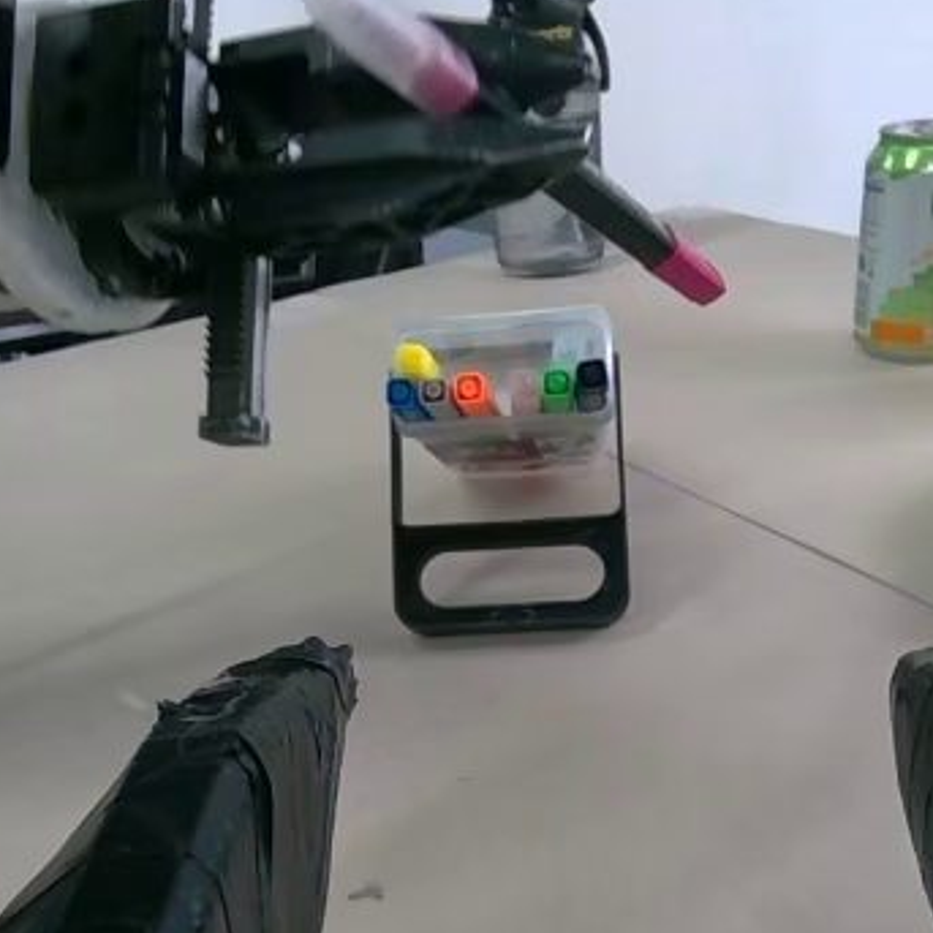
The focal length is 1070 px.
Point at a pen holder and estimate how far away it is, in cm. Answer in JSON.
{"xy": [512, 474], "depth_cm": 39.1}
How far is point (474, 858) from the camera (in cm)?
25.9
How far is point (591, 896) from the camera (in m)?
0.245
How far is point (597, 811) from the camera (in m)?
0.268
